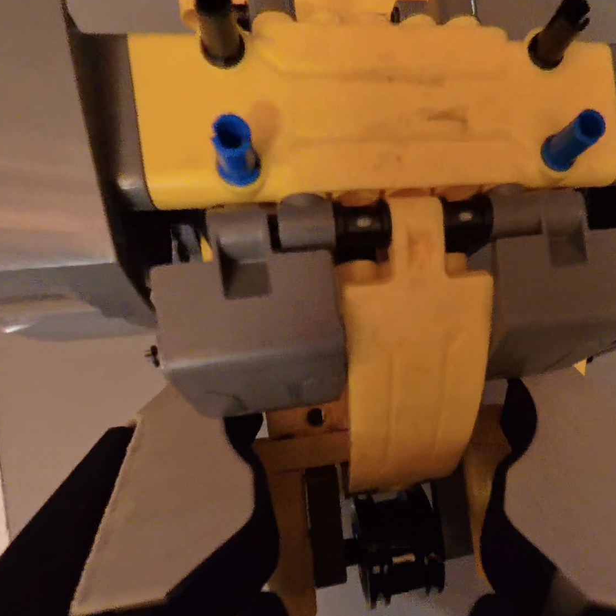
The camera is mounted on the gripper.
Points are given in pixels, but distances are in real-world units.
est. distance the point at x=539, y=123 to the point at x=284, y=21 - 4 centimeters.
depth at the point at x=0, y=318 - 8 centimeters.
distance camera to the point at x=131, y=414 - 18 centimeters.
